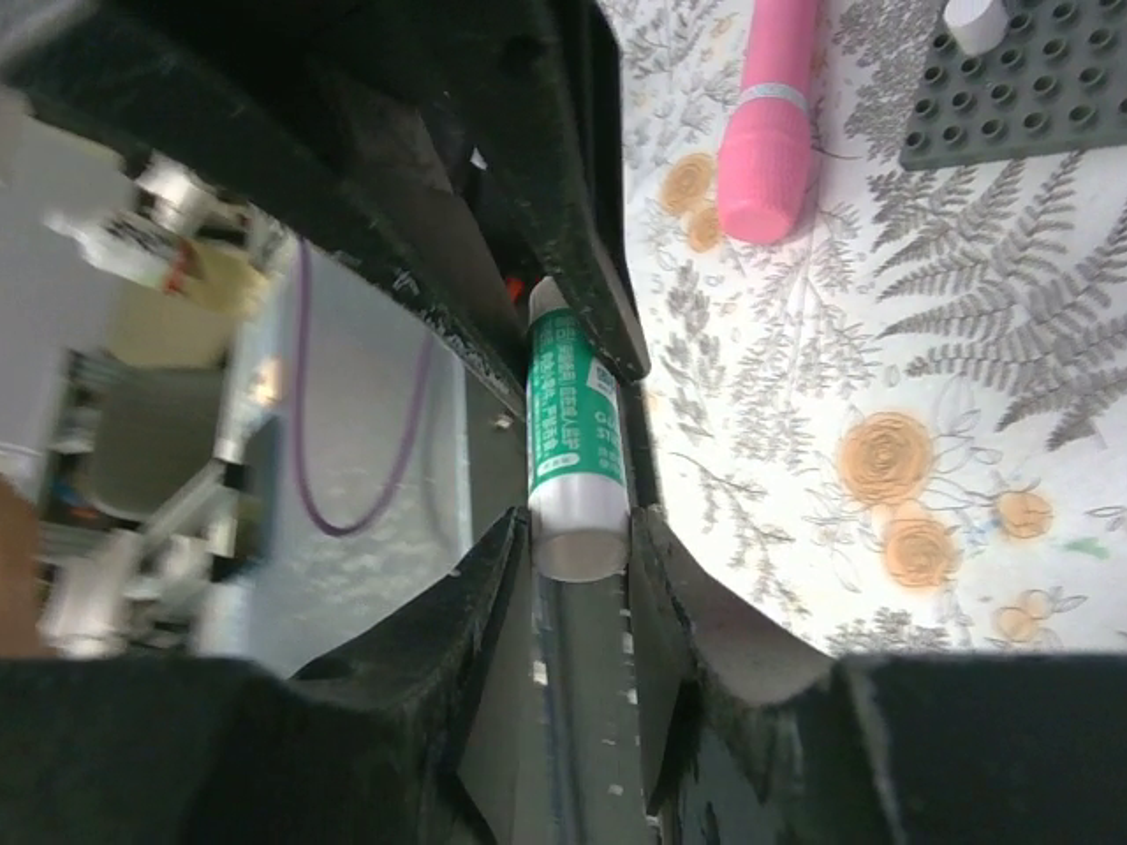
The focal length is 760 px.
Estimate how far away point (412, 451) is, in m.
0.579
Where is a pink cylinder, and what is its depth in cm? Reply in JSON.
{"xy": [766, 136], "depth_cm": 35.7}
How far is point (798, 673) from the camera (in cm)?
7.0
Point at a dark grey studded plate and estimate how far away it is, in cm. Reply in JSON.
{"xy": [1108, 71], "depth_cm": 28.2}
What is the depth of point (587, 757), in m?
0.377
